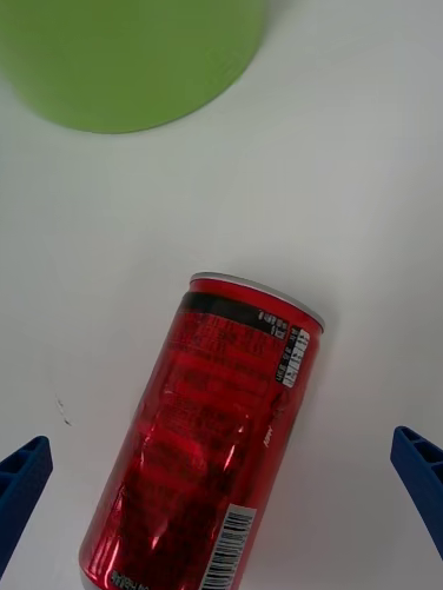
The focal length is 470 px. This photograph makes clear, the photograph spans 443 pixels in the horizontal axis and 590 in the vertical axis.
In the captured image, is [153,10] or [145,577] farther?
[153,10]

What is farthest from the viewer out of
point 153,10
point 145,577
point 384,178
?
point 384,178

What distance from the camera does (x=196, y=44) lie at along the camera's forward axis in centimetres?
20.0

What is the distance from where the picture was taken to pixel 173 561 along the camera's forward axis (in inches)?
5.00

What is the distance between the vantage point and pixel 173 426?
0.457 ft

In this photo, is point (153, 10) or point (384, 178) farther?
point (384, 178)

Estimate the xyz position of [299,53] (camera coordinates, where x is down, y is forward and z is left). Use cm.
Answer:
(-12.0, 23.5, -3.9)

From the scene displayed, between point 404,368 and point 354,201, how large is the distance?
0.075 m

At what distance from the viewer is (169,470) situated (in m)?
0.135

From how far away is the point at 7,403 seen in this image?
201 millimetres

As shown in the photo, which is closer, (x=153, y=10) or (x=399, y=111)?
(x=153, y=10)

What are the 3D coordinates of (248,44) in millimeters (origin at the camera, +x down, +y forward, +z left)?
(-120, 225, -13)

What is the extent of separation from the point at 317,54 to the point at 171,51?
8.0 centimetres

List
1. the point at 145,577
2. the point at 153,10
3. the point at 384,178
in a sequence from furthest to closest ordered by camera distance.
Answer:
the point at 384,178
the point at 153,10
the point at 145,577

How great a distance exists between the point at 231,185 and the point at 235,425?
0.394ft

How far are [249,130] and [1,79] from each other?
0.144 m

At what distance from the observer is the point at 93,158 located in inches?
9.20

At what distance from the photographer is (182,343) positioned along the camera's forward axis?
0.150 m

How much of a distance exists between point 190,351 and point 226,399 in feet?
0.063

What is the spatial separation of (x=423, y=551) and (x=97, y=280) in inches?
6.74

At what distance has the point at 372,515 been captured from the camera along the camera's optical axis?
16.8 cm

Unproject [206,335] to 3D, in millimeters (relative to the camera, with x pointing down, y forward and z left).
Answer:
(13, 147, 5)

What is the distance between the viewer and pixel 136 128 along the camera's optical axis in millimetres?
231
